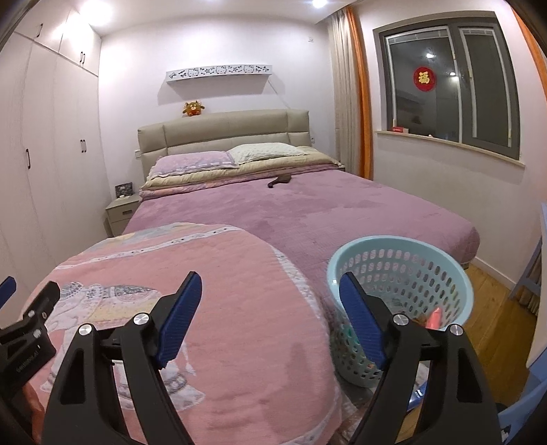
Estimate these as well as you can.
Query: Depth estimate for the point at 205,72, please.
(A) 1.80 metres
(B) 1.25 metres
(C) 2.60 metres
(D) 0.87 metres
Result: A
Query: Depth estimate for the point at 307,124, please.
(A) 1.17 metres
(B) 2.36 metres
(C) 1.66 metres
Result: B
Query: Depth estimate for the point at 166,168, please.
(A) 1.05 metres
(B) 1.56 metres
Result: B
Query: Depth estimate for the point at 450,145, please.
(A) 0.44 metres
(B) 0.75 metres
(C) 2.12 metres
(D) 1.26 metres
Result: D
